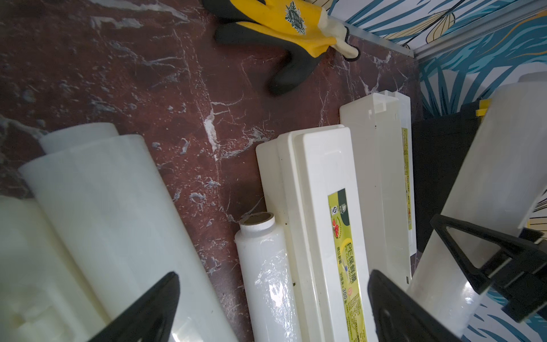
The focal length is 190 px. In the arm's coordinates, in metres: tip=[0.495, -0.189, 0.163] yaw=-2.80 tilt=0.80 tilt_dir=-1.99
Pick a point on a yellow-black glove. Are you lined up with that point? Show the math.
Yellow-black glove: at (291, 24)
Spot straight below the gripper: (198, 229)
Offset right in the picture ≈ 0.105 m
Offset up in the picture ≈ 0.247 m
Picture right, in the arm's axes = (cos(yaw), sin(yaw)) = (cos(-2.80), sin(-2.80)) = (-0.942, -0.335)
Picture up, in the arm's axes = (-sin(yaw), cos(yaw)) = (0.335, -0.942)
Move = offset right × picture right + offset up × picture up = 0.105 × (-0.942, -0.335) + 0.247 × (0.335, -0.942) = (-0.016, -0.268) m
Goal = tip + move = (0.495, -0.189) + (-0.016, -0.268) = (0.479, -0.457) m
Distance to move = √((-0.016)² + (-0.268)²) = 0.268 m
Lined up (within 0.02 m)? 0.268 ≥ 0.02, so no
